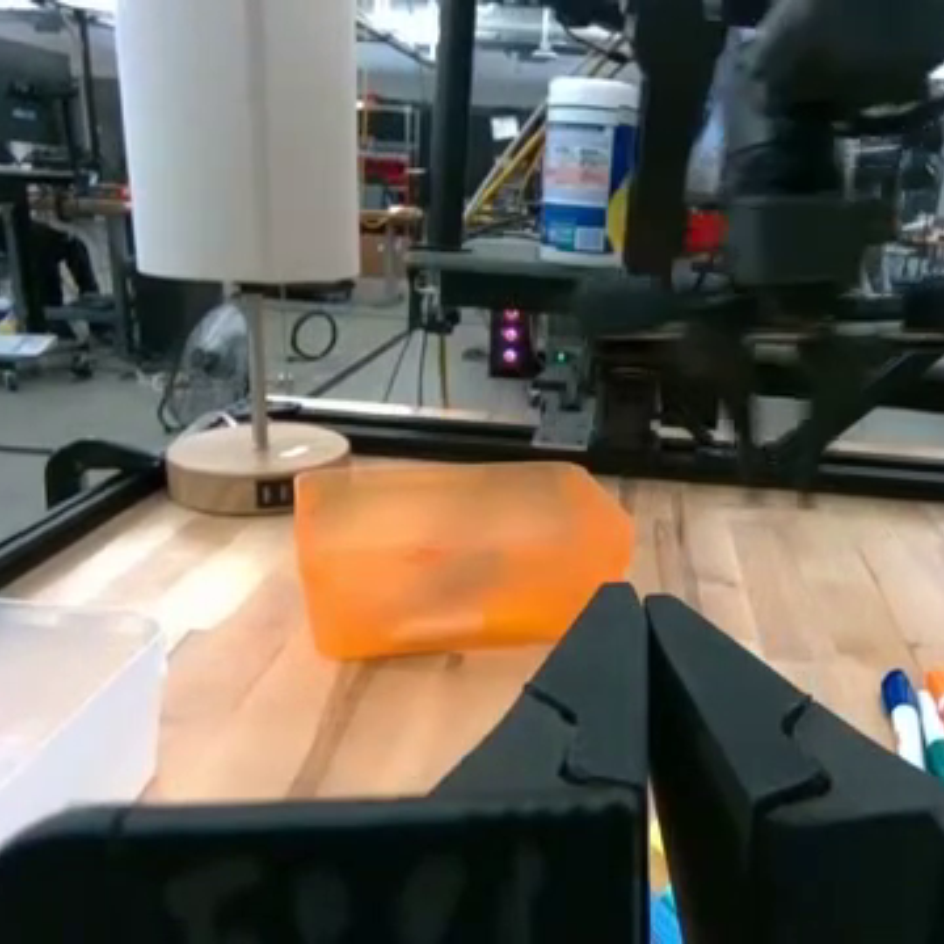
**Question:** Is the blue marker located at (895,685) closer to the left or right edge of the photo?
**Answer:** Right

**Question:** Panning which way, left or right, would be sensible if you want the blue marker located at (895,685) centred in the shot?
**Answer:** Right

